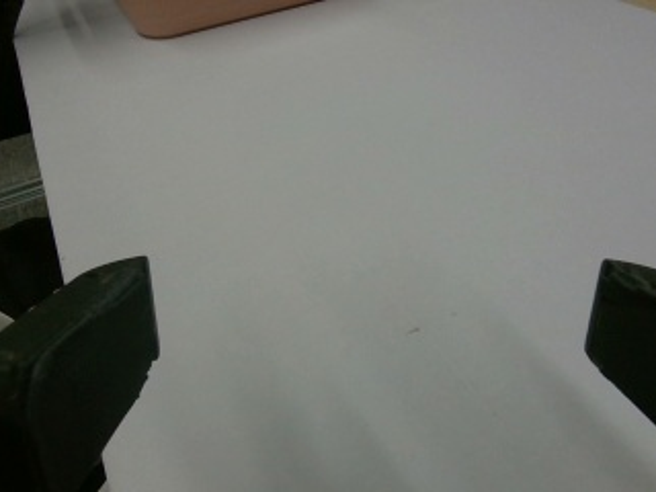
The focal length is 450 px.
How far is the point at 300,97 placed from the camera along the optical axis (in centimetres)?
30.7

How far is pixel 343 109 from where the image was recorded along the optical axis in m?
0.293

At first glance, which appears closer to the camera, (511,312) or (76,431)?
(76,431)

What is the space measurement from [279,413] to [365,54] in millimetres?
287

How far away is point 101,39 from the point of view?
0.387m

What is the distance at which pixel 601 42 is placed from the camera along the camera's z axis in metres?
0.346

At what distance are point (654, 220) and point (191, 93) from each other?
11.47 inches

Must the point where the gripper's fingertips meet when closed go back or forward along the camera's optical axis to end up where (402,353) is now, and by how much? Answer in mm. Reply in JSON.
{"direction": "forward", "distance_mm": 58}

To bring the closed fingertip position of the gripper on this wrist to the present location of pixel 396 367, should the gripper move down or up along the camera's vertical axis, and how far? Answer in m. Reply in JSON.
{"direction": "down", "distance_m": 0.037}

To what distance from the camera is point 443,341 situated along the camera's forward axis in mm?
172

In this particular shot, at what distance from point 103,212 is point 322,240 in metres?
0.118

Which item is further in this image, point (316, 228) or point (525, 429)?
point (316, 228)

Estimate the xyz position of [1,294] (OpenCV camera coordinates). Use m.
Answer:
(-0.214, 0.032, 0.292)

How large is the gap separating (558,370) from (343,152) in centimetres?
15.9

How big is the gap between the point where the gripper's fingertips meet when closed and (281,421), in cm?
7.2

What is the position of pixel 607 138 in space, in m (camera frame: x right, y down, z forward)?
(0.165, -0.063, 0.259)

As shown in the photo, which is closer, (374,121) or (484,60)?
(374,121)

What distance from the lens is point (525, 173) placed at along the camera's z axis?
0.787 ft

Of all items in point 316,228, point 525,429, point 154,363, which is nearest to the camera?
point 525,429

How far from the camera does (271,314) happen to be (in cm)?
18.5

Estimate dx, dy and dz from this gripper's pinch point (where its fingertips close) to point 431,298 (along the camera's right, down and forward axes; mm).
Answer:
(33, 13, 74)

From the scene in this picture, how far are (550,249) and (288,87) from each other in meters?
0.207

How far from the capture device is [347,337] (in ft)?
0.576

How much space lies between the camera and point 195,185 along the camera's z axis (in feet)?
0.804

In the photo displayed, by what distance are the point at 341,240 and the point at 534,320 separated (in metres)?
0.090

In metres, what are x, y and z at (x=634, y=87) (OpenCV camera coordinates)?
(0.208, -0.108, 0.297)

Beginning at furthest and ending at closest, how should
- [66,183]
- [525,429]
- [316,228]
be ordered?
[66,183]
[316,228]
[525,429]
